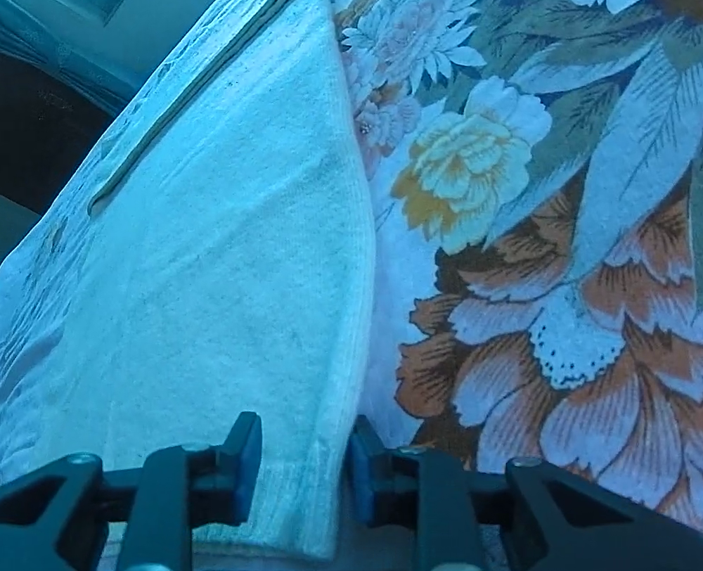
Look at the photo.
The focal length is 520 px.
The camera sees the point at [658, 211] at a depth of 11.8 centimetres.
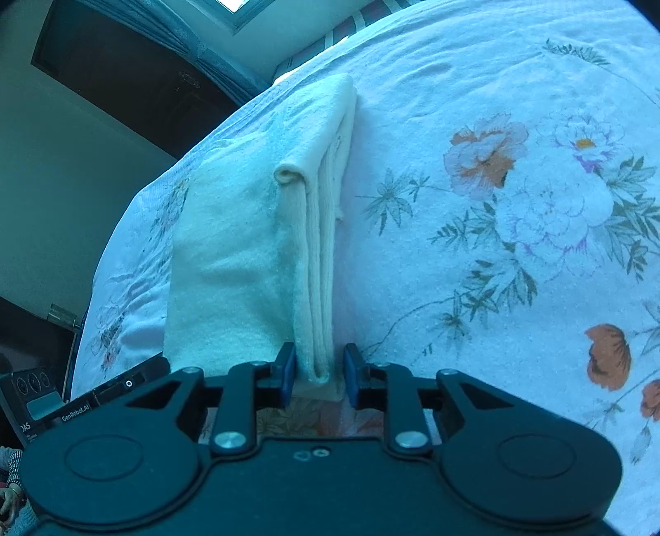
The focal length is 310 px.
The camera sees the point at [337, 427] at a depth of 14.7 centimetres.
